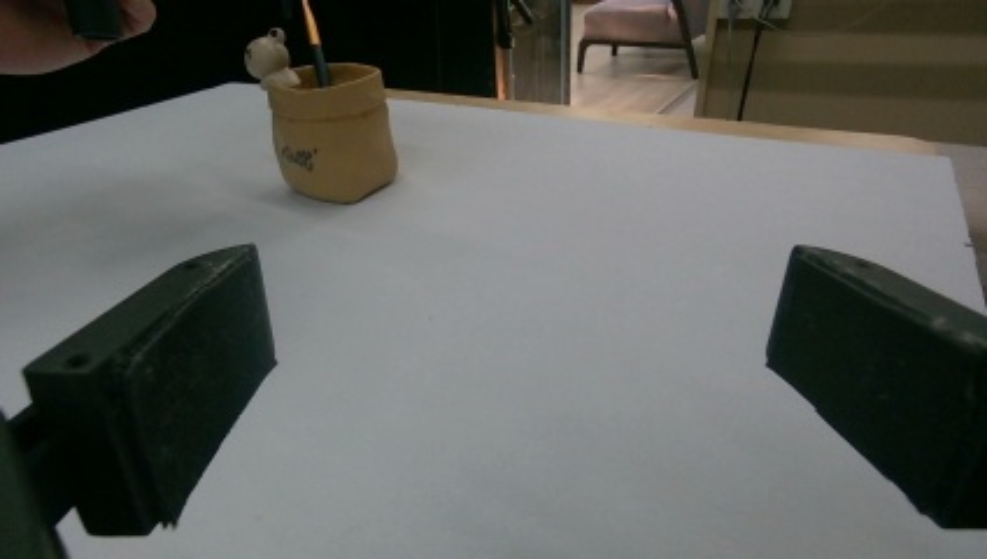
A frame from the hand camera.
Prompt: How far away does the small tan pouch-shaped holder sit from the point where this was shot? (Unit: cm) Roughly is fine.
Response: 32

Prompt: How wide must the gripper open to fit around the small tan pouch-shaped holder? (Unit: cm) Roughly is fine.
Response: 7

